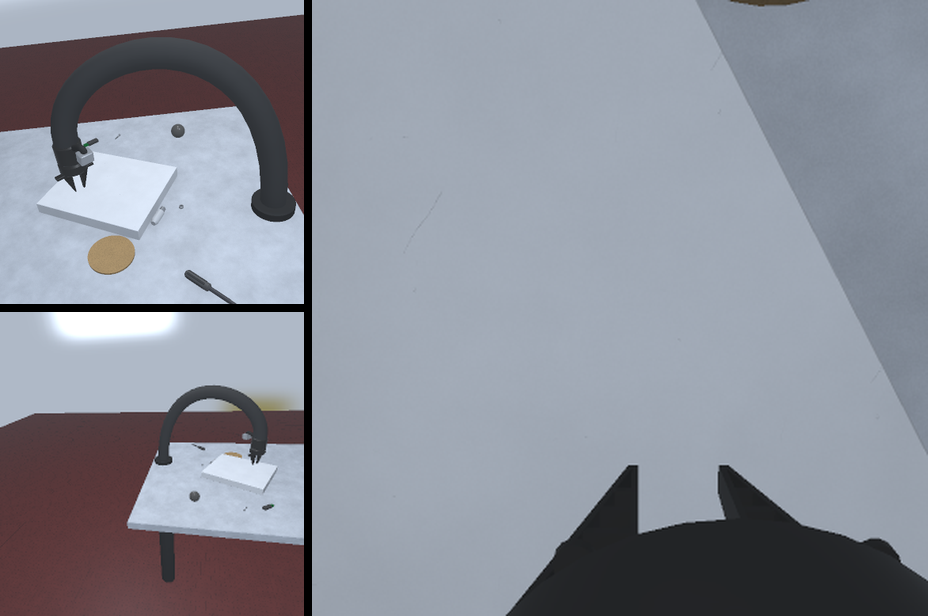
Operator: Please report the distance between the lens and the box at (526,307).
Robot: Roughly 116 mm
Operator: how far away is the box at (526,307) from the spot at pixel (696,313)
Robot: Roughly 45 mm
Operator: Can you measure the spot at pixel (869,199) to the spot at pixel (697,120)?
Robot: Roughly 67 mm
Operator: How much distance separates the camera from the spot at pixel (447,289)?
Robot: Roughly 116 mm
